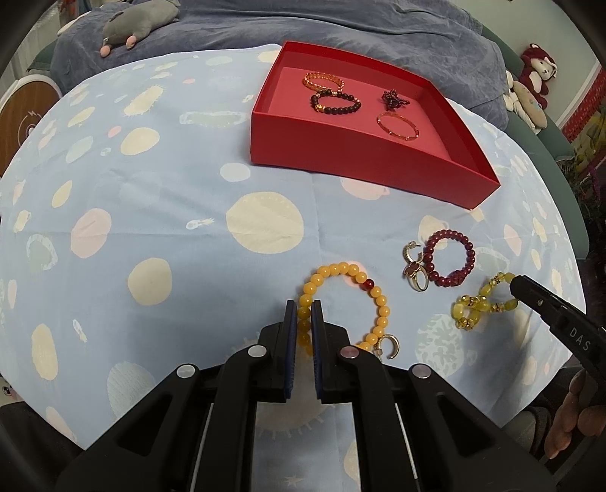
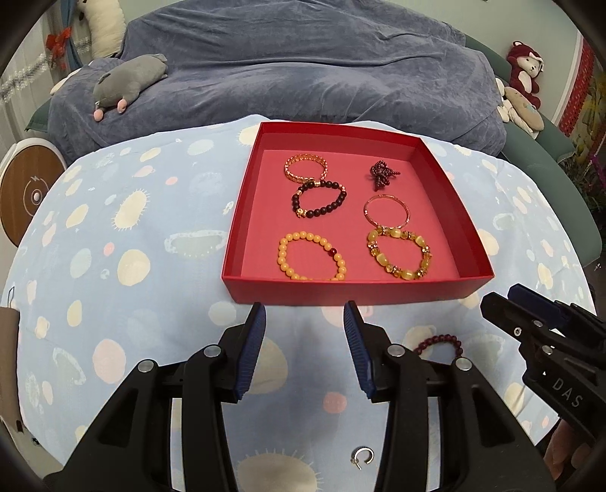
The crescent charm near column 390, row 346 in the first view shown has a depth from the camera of 5.4 in.
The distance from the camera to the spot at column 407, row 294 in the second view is 7.1 in.
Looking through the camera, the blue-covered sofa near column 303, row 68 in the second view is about 30.1 in away.
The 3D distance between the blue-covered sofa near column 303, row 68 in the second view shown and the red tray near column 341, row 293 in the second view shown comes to 38.4 in.
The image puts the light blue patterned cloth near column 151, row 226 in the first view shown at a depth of 5.6 in.
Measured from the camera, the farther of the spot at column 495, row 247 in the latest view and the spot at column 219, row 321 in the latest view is the spot at column 495, row 247 in the latest view.
